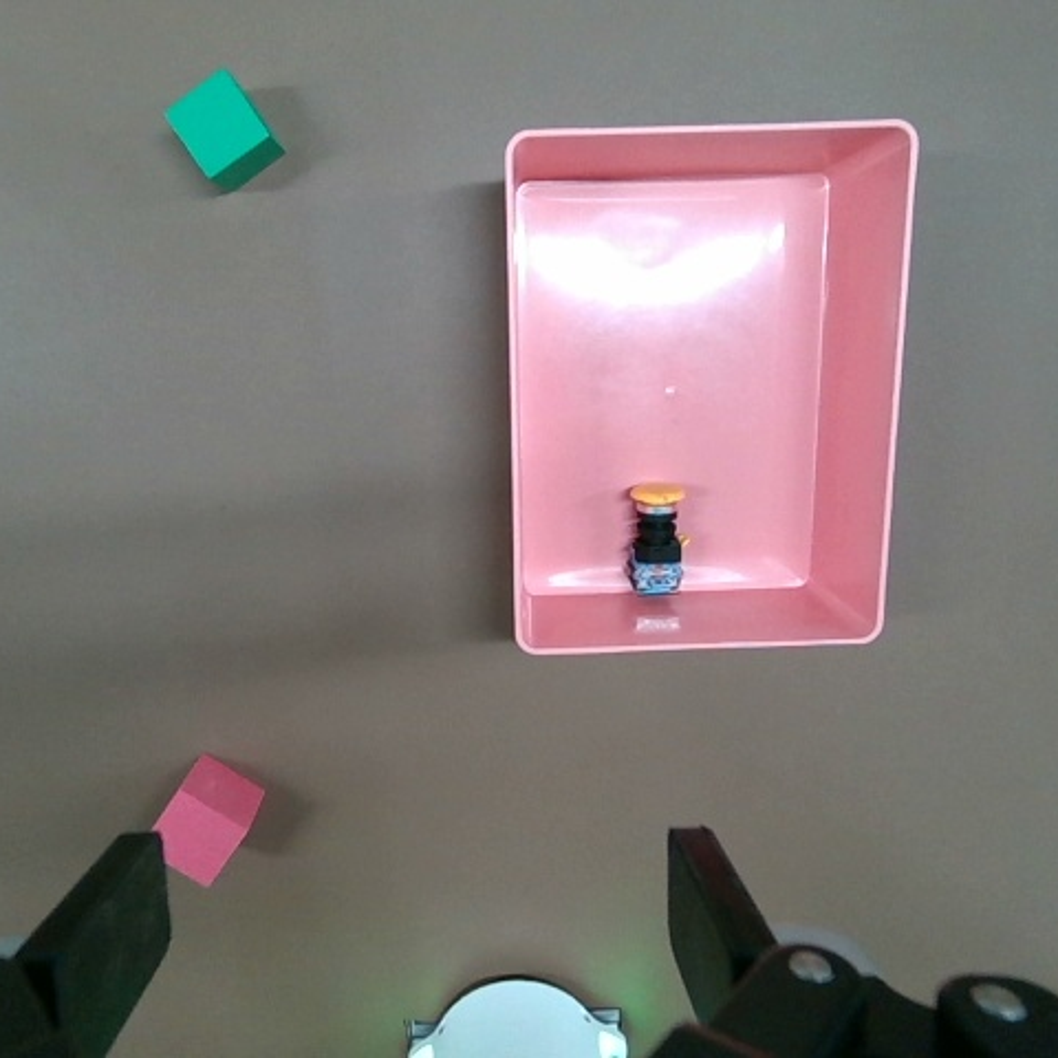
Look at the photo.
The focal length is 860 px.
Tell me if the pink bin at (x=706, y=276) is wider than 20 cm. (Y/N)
Y.
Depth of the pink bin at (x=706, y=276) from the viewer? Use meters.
0.607 m.
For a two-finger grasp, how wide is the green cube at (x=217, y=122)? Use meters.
0.048 m.
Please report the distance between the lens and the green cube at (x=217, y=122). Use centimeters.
54.4 cm.
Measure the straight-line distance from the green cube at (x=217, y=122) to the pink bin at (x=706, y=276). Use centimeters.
34.6 cm.
